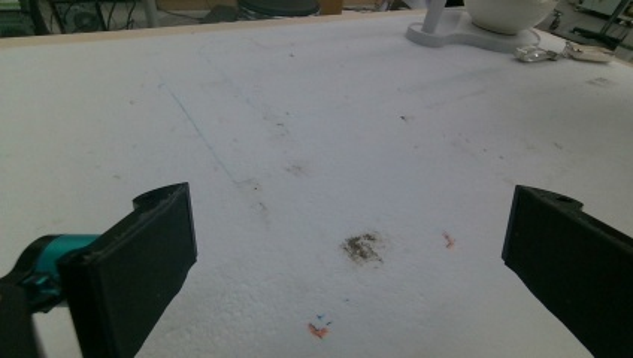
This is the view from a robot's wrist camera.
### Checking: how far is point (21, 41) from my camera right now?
34.9 centimetres

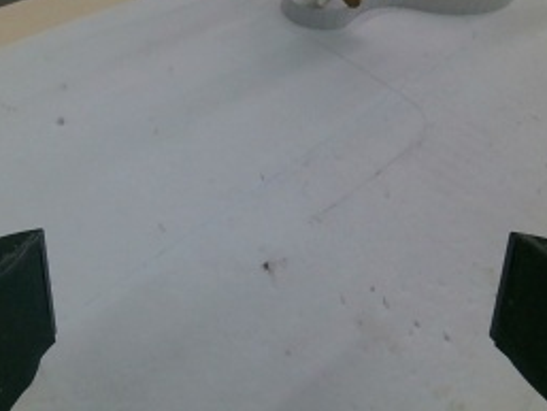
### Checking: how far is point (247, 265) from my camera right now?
22.8 centimetres

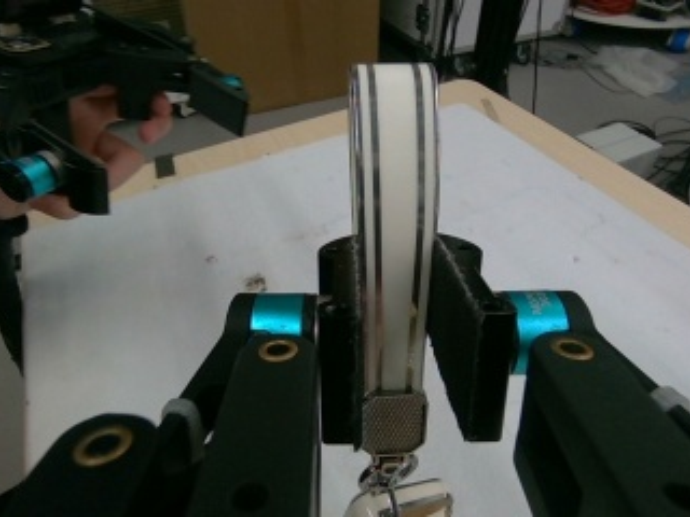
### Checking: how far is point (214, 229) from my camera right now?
42.7 centimetres

